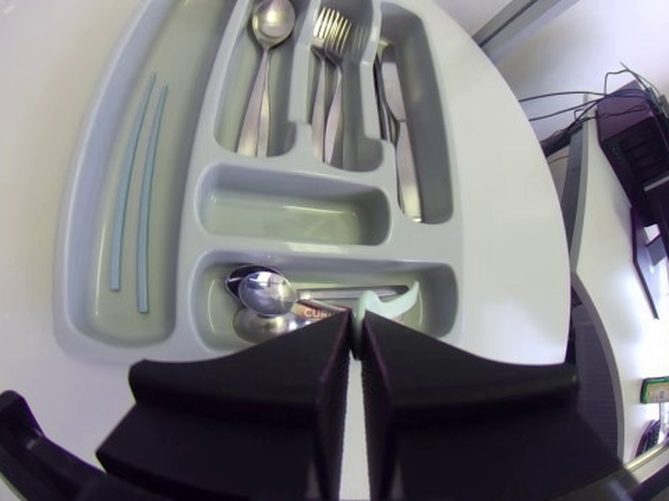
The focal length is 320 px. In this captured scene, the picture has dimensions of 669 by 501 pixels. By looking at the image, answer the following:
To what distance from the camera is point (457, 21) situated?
596 mm

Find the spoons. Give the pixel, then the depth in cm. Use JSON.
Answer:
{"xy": [262, 295], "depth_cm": 18.3}

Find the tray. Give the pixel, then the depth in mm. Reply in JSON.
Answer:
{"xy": [95, 237], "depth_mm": 168}

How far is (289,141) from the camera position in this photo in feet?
0.66

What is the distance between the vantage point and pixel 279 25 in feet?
0.80

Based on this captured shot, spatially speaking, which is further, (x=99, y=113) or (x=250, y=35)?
(x=250, y=35)

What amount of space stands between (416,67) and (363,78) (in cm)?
7.3

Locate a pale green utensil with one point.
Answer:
[397,304]

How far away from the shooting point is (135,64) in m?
0.18

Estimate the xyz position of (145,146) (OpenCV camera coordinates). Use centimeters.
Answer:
(-14.3, -7.5, 19.8)

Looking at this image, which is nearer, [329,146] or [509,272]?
[329,146]

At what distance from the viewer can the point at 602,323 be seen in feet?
1.33

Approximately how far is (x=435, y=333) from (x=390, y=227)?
91mm

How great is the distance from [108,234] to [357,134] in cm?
20.8

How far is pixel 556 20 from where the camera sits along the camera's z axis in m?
0.52

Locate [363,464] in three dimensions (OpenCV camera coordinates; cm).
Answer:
(1.9, 16.9, 20.8)

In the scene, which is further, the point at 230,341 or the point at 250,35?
the point at 250,35

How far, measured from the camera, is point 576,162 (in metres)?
0.62

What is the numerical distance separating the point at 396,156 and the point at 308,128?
10.7cm

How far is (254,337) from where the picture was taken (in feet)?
0.62
